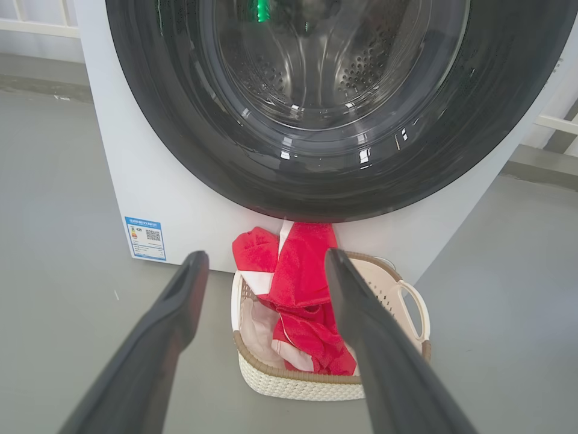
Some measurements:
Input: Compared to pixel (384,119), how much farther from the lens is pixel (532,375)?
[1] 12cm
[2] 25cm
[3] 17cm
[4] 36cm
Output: [3] 17cm
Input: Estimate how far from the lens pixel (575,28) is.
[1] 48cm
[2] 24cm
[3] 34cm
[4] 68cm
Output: [3] 34cm
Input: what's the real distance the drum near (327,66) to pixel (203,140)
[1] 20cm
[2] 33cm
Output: [1] 20cm
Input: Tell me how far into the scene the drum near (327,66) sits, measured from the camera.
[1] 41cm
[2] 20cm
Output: [1] 41cm
